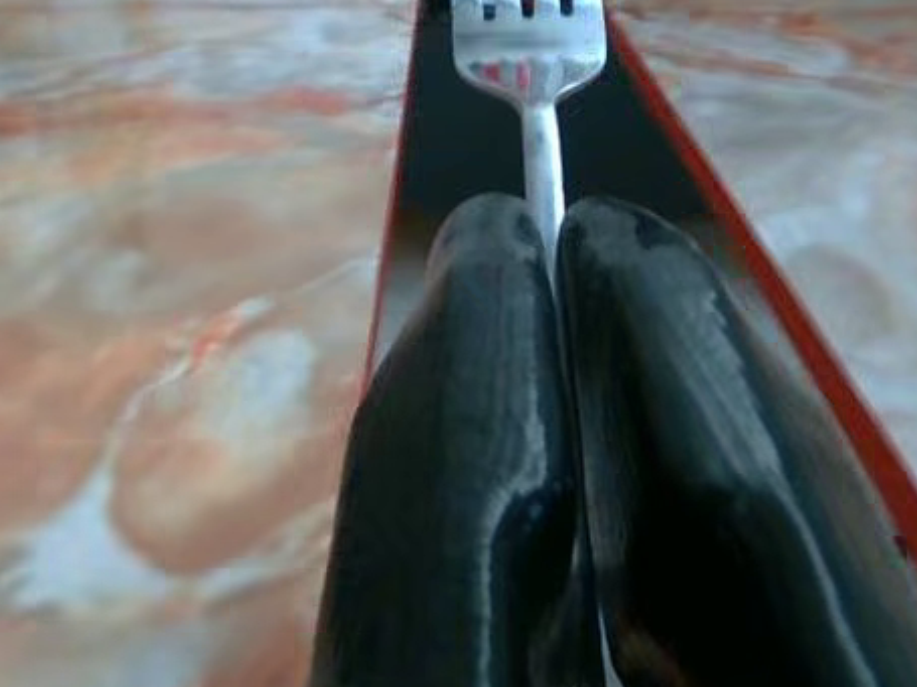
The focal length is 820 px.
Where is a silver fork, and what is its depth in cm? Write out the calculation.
Location: (537, 57)
Edge pixels: (453, 47), (604, 35)
Span in pixels = √((604 - 453)² + (47 - 35)²) = 151 px
True span ≈ 2.3 cm
Depth = focal length × true span / span in pixels = 820 × 2.3 / 151 = 12.5 cm
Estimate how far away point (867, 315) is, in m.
0.271
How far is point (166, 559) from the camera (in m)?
0.194
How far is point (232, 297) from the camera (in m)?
0.287
